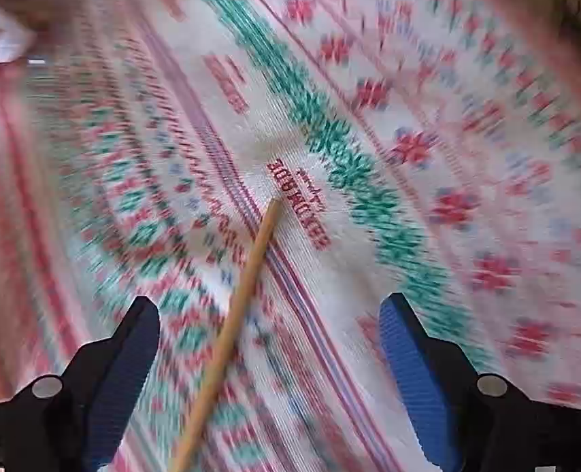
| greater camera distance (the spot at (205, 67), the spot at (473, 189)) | The spot at (205, 67) |
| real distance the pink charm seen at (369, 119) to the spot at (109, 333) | Not visible |
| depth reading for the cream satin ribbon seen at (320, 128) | Not in frame |
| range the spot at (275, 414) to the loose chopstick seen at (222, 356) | 0.032 m |
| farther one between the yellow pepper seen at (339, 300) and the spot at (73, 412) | No yellow pepper in view |
